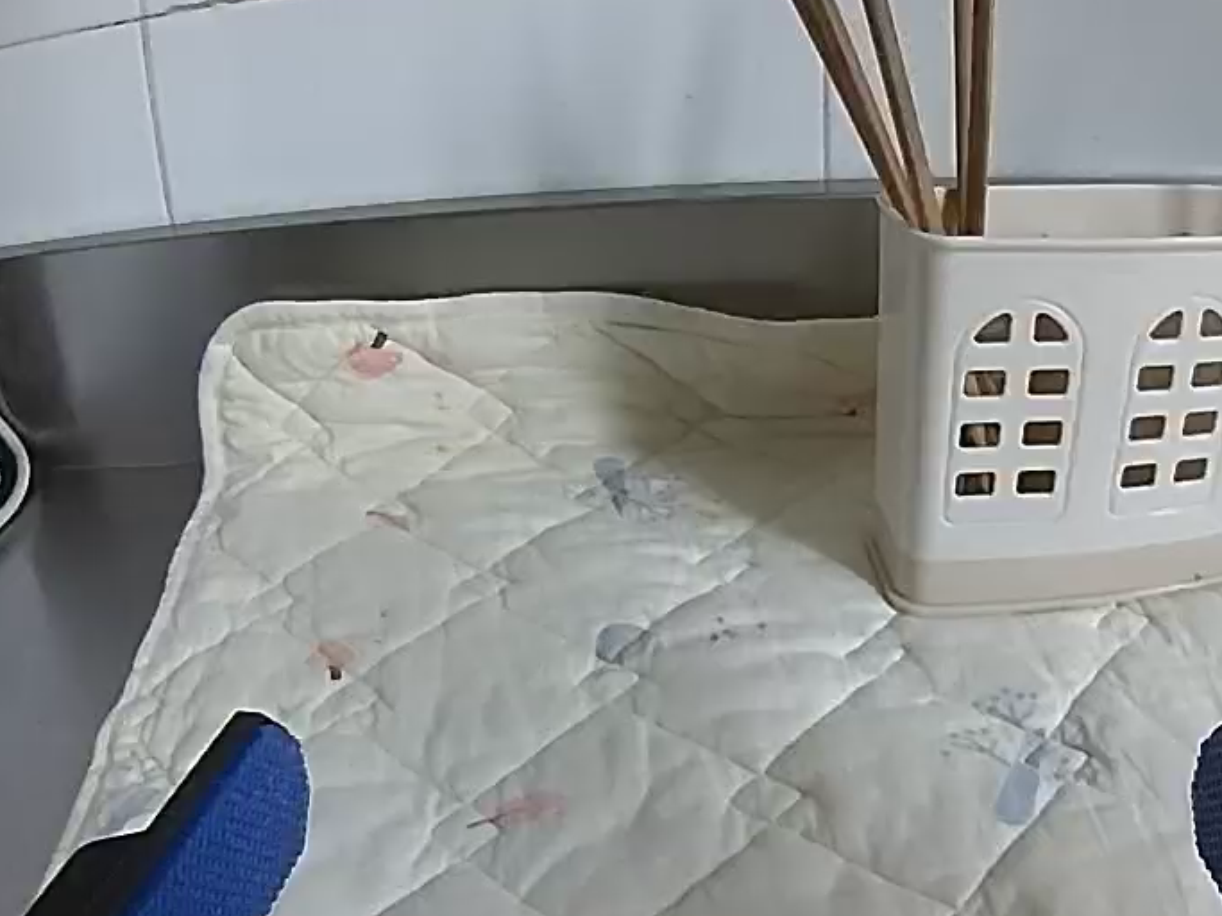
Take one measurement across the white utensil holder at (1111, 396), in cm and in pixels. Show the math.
Real size ≈ 15.6 cm
Edge pixels: (1123, 186), (1123, 596)
Size in the image = 596 - 186 = 410 px
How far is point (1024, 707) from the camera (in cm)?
34.7
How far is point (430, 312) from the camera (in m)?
0.494
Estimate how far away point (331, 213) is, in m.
0.500
